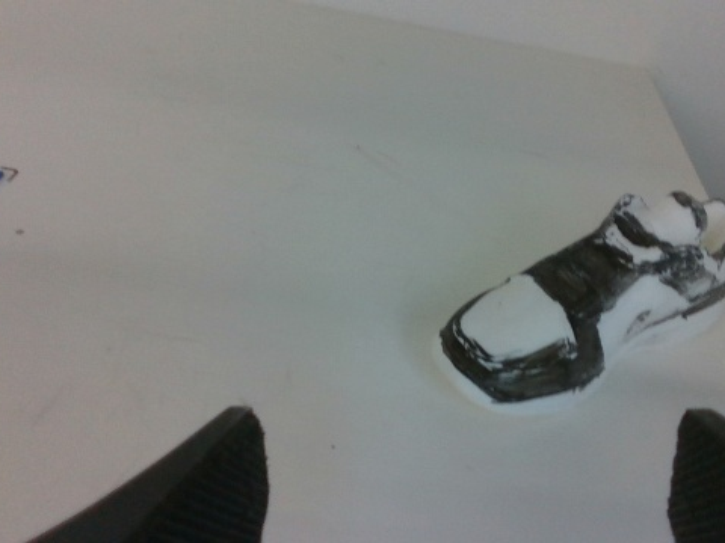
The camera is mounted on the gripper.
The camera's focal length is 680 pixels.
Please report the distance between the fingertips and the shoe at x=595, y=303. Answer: Approximately 17.3 cm.
